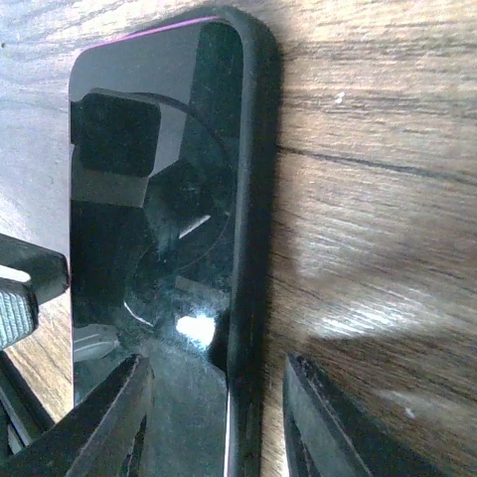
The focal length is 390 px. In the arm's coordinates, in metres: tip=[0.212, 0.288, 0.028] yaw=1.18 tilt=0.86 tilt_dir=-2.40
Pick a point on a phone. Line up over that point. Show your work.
Phone: pixel (154, 199)
Where the gripper would land: (229, 373)
Gap right in the image ~ -0.027 m
Gap up in the image ~ 0.043 m
Image right, in the arm's axes = (cos(yaw), sin(yaw)) = (cos(1.18), sin(1.18)) = (0.381, 0.925)
Image up, in the arm's axes = (-sin(yaw), cos(yaw)) = (-0.925, 0.381)
Move = gap right * image right + gap up * image up = -0.027 * (0.381, 0.925) + 0.043 * (-0.925, 0.381) = (-0.050, -0.009) m
Target = tip + move = (0.212, 0.288) + (-0.050, -0.009) = (0.162, 0.279) m
Length of the move = sqrt((-0.050)**2 + (-0.009)**2) = 0.051 m
Lined up before moving (within 0.02 m)? 0.051 >= 0.02, so no
